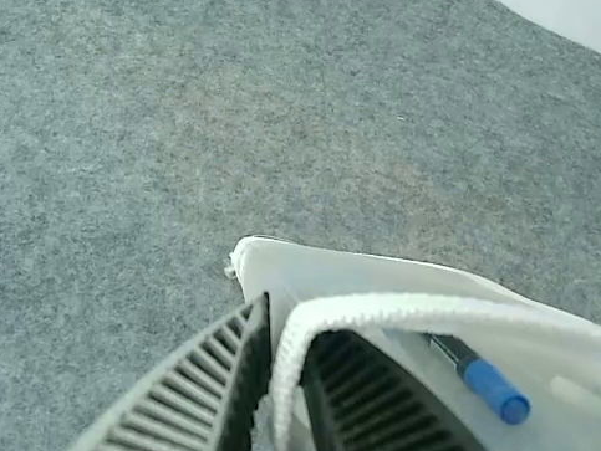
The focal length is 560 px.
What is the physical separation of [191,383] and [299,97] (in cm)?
27.0

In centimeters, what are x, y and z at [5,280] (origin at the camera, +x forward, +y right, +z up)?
(29.2, -14.8, -2.8)

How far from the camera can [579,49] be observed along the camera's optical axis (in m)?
0.39

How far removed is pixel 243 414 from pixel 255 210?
8.21 inches

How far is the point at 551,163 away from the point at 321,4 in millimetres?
188

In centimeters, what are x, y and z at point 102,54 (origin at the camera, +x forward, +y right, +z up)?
(36.4, -12.3, 10.6)

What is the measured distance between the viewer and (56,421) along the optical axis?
0.855ft

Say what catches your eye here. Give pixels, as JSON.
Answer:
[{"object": "blue pen", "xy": [483, 383]}]

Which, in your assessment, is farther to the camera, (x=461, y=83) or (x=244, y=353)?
(x=461, y=83)

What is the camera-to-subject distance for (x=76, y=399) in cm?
26.5

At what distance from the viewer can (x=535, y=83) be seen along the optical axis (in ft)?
1.21

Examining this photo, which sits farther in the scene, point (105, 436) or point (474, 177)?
point (474, 177)

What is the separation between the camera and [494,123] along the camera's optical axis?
0.35 m

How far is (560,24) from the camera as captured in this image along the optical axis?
390mm

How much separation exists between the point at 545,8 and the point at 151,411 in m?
0.40

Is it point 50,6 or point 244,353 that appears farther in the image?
point 50,6

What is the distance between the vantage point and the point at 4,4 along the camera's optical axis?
38.0 cm

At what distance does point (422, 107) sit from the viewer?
354 millimetres
